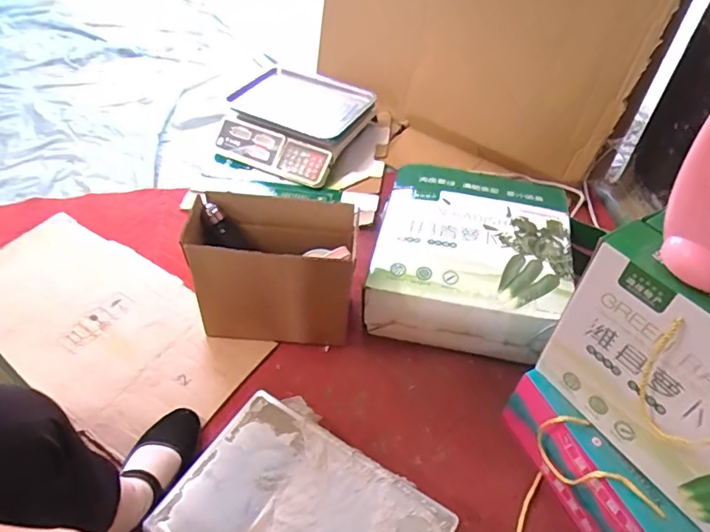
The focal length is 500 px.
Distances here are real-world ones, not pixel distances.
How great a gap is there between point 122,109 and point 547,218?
54.05 inches

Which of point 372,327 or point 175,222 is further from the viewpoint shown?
point 175,222

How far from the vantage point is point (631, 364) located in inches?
24.24

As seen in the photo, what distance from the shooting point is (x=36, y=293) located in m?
1.029

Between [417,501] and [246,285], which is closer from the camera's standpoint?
[417,501]

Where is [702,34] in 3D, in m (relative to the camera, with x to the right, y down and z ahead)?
(0.695, -0.464, 1.003)

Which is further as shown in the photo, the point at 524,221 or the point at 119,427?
the point at 524,221

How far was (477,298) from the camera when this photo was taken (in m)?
0.843

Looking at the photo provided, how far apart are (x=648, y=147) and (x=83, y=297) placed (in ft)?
4.292

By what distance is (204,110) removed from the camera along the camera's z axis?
149.4 cm

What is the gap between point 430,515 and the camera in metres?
0.650

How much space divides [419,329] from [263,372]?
0.292m

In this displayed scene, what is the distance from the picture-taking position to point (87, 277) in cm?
106.1

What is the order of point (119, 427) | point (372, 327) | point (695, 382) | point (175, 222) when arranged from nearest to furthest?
point (695, 382) → point (119, 427) → point (372, 327) → point (175, 222)

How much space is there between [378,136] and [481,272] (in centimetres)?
63.7

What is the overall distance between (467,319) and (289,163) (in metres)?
0.656

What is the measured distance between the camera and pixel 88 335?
94.6 cm

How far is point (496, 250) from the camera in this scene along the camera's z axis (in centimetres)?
91.4

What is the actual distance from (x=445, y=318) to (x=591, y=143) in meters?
0.563

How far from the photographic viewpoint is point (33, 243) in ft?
3.591

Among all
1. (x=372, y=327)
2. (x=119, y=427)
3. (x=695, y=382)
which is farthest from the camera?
(x=372, y=327)

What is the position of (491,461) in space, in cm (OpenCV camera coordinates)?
(21.9, 31.3, 80.2)

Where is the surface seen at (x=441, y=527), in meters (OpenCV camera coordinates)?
(0.111, 0.334, 0.642)
